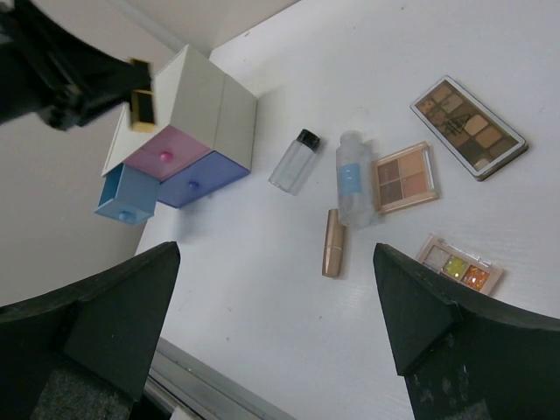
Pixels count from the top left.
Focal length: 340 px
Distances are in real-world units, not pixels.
### Judging from the image, how far is the point at (339, 118) from the point at (157, 292)?
41.5 centimeters

### Not the pixel distance, the real one: how far is the point at (491, 373) from the point at (375, 240)?
32.5 centimeters

### Find the distance between the point at (375, 240) and the camera.
38.0 centimeters

